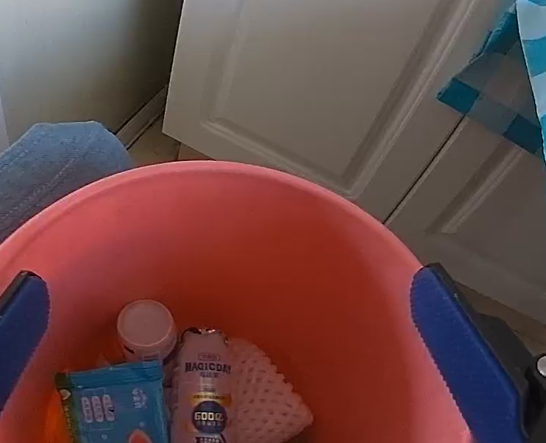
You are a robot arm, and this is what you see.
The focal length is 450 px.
### Is point column 413, row 145 out past 12 in from the camera? (Y/N)
Y

### Is point column 538, row 406 further back in the scene than point column 78, row 233? (Y/N)
N

### Tell me the distance between the camera and point column 248, row 318. Give it in inches.
11.7 in

